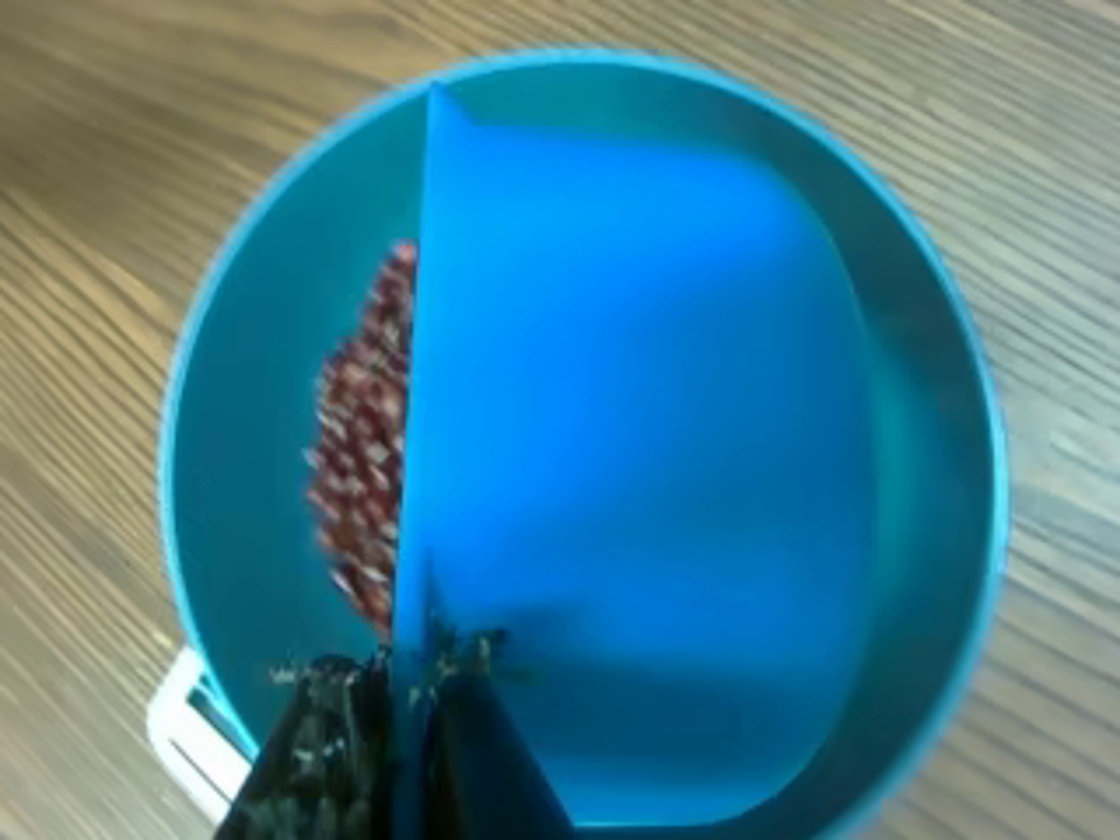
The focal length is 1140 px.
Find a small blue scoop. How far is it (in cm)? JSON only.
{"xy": [638, 505], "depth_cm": 10.2}
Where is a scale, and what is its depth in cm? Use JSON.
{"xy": [204, 761], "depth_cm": 33.0}
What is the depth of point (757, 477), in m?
0.10
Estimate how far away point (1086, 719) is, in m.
0.27
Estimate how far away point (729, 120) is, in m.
0.22
